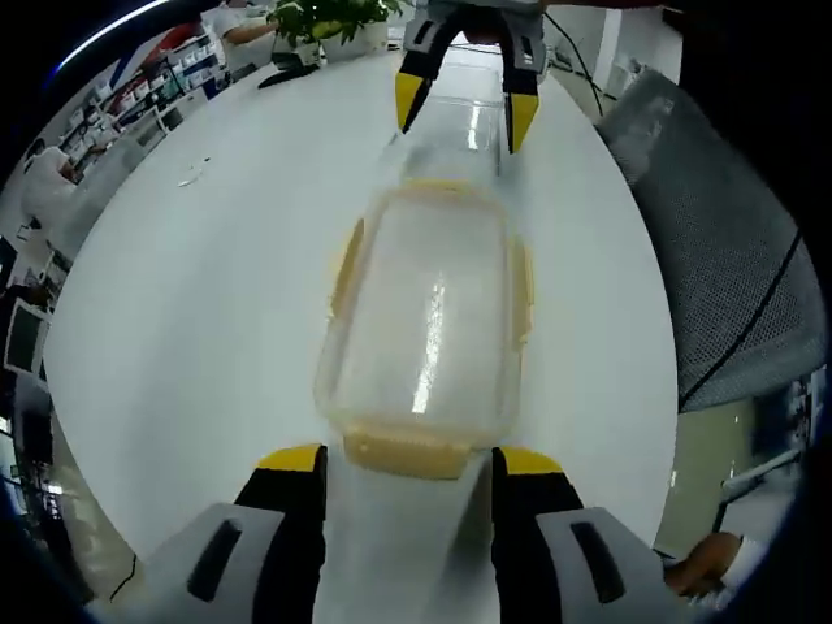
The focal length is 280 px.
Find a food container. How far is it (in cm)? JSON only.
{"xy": [417, 382], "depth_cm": 14.7}
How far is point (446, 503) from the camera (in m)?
0.12
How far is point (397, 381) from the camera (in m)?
0.15
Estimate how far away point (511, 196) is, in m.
0.20
